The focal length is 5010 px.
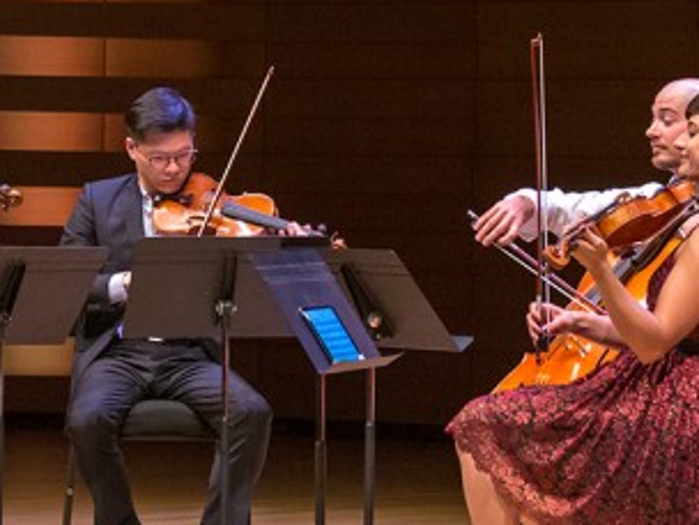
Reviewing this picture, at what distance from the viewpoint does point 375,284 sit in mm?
9887

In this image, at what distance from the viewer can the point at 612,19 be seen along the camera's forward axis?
17937 millimetres

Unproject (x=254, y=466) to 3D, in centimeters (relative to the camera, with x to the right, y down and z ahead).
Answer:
(-22, 47, 1152)

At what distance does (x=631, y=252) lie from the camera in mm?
9900

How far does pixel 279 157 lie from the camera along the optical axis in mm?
18969

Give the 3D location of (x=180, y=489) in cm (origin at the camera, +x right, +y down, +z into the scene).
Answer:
(-52, 70, 1544)

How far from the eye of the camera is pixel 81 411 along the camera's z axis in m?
11.5

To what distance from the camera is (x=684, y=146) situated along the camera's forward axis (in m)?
9.02

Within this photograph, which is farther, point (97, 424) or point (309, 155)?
point (309, 155)

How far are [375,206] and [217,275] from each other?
852cm

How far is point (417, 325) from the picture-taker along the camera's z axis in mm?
9866

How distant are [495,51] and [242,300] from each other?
7895 millimetres

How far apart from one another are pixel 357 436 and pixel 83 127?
61.5 inches

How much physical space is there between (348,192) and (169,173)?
23.7 feet

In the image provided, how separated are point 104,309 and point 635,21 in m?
6.30

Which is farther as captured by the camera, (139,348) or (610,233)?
(139,348)

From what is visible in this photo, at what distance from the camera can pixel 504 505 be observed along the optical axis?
29.3 ft

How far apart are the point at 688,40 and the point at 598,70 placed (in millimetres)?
409

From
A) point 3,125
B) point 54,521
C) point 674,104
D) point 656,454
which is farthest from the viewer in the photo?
point 3,125

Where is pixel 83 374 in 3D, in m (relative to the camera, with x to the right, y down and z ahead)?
(-0.63, 0.26, 11.81)

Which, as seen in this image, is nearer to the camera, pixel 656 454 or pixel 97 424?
pixel 656 454

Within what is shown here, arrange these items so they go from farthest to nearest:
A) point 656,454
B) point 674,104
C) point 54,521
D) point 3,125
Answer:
point 3,125 > point 54,521 > point 674,104 > point 656,454

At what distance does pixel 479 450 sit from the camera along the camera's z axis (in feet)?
29.2
